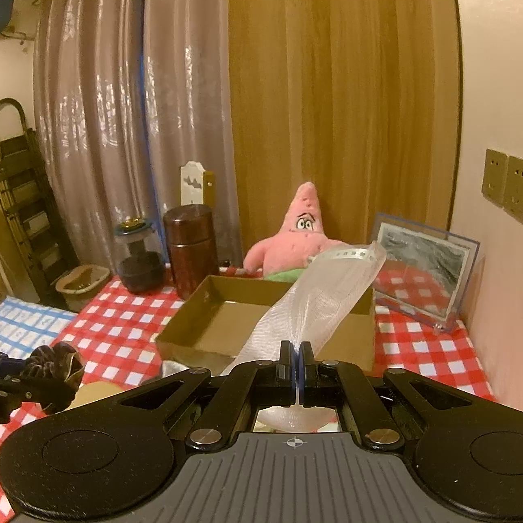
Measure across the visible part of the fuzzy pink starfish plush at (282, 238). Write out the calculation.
Physical span ≈ 19.0 cm
Opposite edges: (243, 264), (320, 215)
Span in pixels = √((320 - 243)² + (264 - 215)²) = 91 px
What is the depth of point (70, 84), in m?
1.222
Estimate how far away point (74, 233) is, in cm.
182.5
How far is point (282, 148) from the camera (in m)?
0.615
